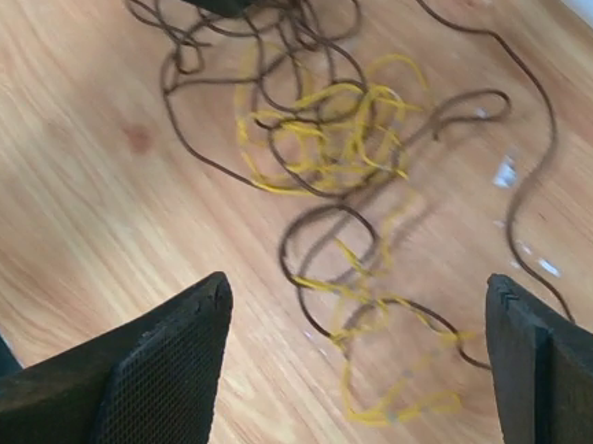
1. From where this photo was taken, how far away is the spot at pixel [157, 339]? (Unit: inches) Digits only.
4.1
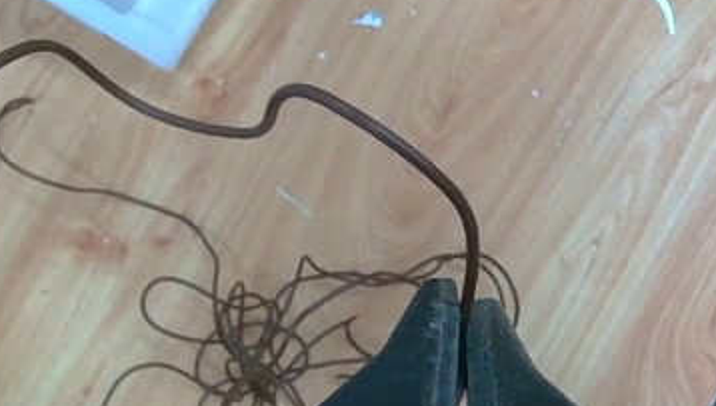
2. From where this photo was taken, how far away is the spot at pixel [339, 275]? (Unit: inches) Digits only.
15.9
